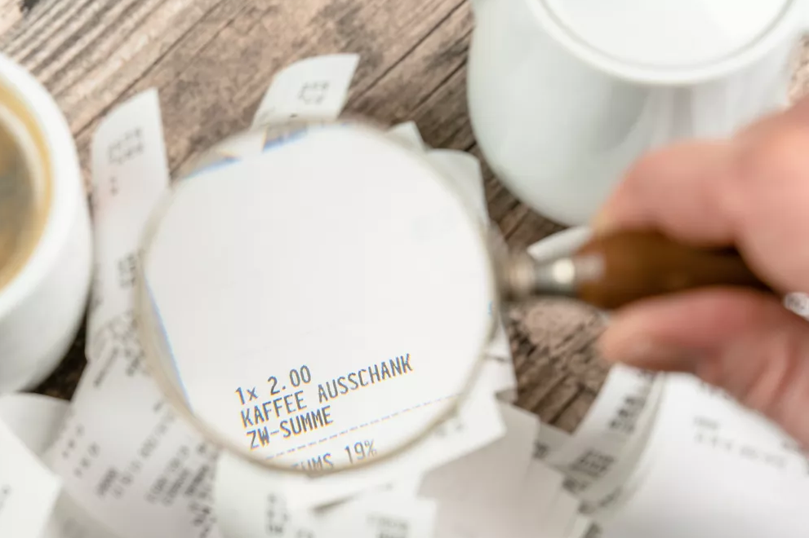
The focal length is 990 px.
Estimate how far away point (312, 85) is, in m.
0.426
